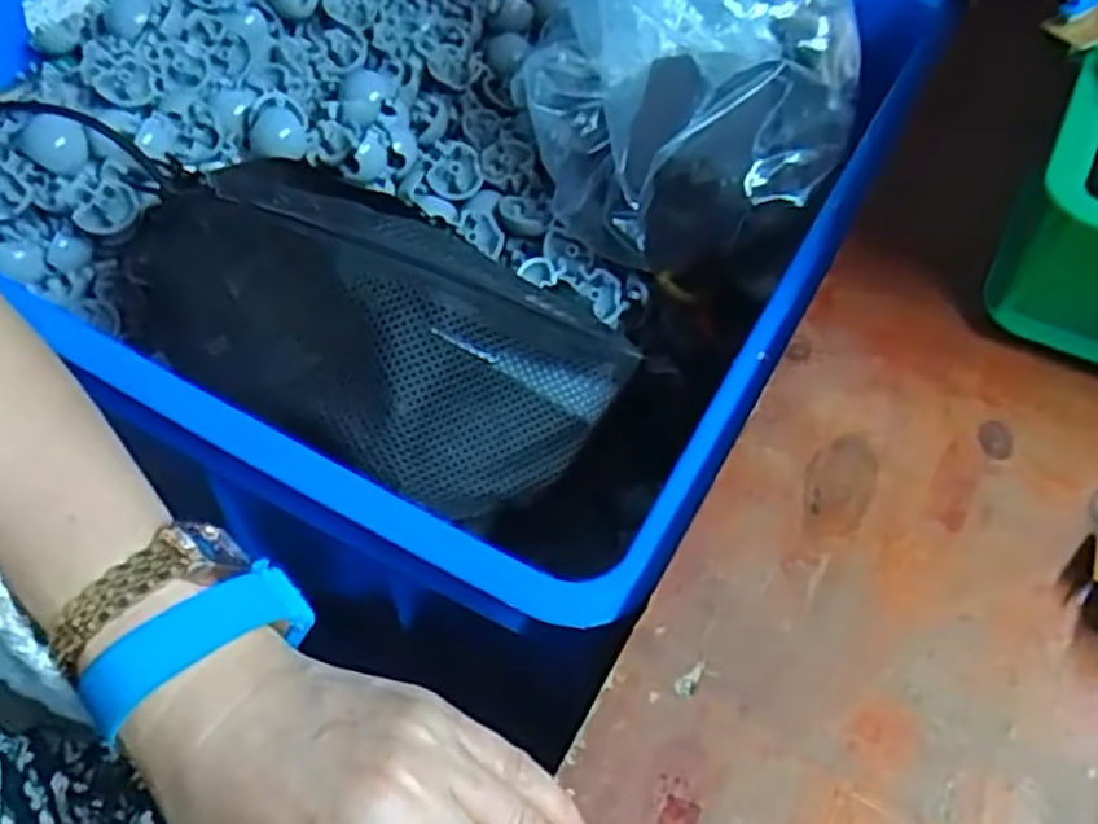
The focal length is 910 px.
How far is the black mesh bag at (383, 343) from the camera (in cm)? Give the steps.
Opposite edges: (146, 211), (579, 452)
Real span ≈ 24.2 cm
Apparent span = √((579 - 146)² + (452 - 211)²) = 496 px
Depth = focal length · real span / apparent span = 910 · 24.2 / 496 = 44.4 cm
